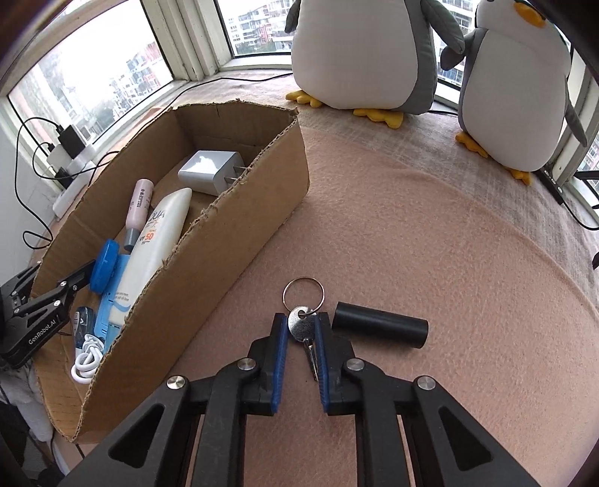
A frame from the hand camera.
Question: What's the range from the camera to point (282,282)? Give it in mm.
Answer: 142

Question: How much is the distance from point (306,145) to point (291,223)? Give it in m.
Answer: 0.089

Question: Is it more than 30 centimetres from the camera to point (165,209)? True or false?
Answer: False

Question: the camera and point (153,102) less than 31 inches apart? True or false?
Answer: True

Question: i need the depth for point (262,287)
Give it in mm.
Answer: 143

